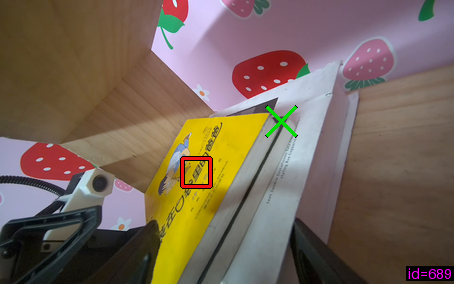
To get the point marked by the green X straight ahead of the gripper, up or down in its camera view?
Up.
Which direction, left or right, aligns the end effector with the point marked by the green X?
Right.
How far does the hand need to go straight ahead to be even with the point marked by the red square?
Roughly 7.0 cm.
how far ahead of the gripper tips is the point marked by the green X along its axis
Roughly 5.4 cm.
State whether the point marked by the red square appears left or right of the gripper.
Left.
